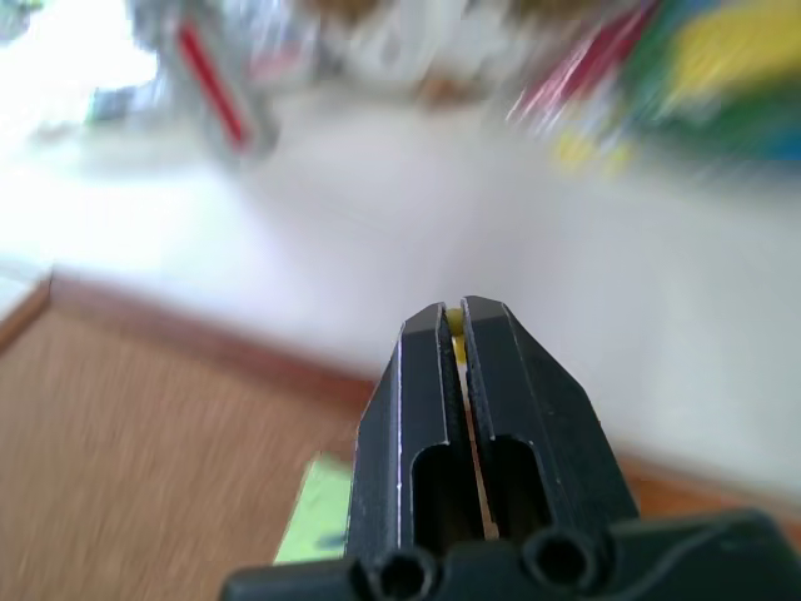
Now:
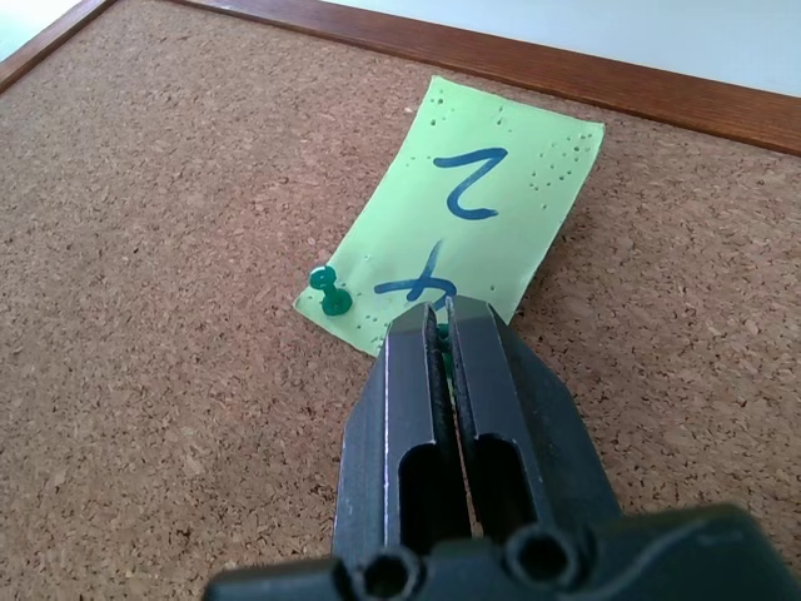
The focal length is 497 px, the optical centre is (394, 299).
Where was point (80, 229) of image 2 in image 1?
out of view
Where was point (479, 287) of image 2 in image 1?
out of view
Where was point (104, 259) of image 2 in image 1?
out of view
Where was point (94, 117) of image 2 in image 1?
out of view
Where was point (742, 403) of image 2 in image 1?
out of view
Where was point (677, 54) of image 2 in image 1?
hidden
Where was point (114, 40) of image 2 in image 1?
[35, 366]
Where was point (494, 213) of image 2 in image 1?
hidden
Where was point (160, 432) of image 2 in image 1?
out of view
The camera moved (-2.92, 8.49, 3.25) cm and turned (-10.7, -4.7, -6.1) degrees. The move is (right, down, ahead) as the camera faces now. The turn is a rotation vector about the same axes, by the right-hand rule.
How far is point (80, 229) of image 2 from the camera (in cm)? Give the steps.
In image 1: out of view, so can't triangulate
Estimated depth ~ 16.3 cm
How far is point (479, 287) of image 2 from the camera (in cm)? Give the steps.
In image 1: out of view, so can't triangulate
Estimated depth ~ 11.9 cm
